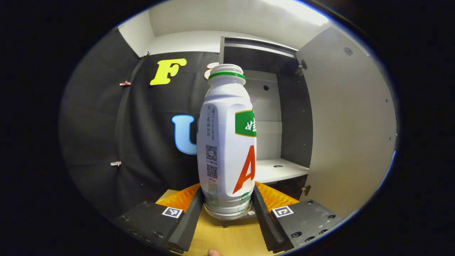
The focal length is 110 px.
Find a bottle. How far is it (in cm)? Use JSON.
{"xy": [226, 142], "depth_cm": 8.9}
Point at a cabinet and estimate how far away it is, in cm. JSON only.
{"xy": [284, 117], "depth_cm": 59.5}
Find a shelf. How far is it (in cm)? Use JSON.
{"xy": [277, 170], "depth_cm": 39.6}
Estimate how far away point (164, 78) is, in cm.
74.4
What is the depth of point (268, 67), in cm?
56.4
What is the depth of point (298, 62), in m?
0.372
